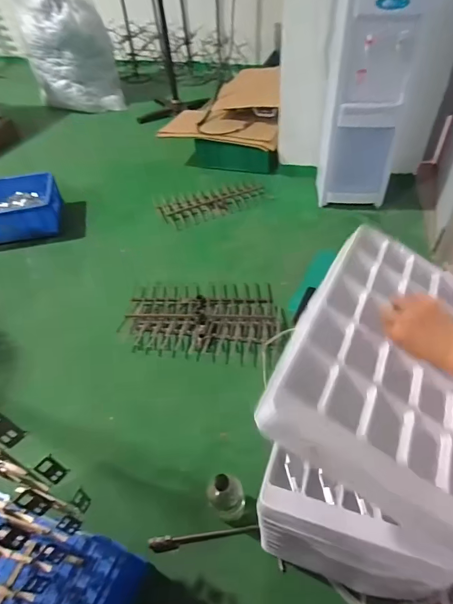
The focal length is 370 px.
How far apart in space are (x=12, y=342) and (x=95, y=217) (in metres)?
0.652

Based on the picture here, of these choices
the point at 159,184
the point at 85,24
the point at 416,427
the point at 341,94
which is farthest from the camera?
the point at 85,24

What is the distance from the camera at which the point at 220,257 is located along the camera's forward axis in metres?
1.714

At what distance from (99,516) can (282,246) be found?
1.368 meters

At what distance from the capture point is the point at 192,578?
0.729m

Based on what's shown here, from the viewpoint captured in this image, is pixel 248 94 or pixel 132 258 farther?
pixel 248 94

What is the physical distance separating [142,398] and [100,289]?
0.629 m

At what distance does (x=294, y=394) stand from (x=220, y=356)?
69.2 cm

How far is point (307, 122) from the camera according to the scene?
1699 mm

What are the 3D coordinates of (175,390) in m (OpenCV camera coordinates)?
(-0.143, 0.255, 1.045)

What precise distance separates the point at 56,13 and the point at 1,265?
1.593m

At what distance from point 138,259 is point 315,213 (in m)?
0.845

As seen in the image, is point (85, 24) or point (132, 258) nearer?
point (132, 258)

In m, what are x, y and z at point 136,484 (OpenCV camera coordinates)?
(-0.209, 0.429, 0.844)

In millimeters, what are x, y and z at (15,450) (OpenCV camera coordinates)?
(-574, 411, 1019)

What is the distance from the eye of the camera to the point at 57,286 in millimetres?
1385

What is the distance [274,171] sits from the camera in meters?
1.758

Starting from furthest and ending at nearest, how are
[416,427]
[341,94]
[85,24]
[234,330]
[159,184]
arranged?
[85,24] > [159,184] > [341,94] > [234,330] > [416,427]

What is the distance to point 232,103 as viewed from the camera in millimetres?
1926

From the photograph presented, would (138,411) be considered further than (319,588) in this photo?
Yes

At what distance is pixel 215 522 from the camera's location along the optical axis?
80.5cm

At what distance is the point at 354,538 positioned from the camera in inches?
20.50

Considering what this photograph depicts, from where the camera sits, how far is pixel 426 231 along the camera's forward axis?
1.512 metres
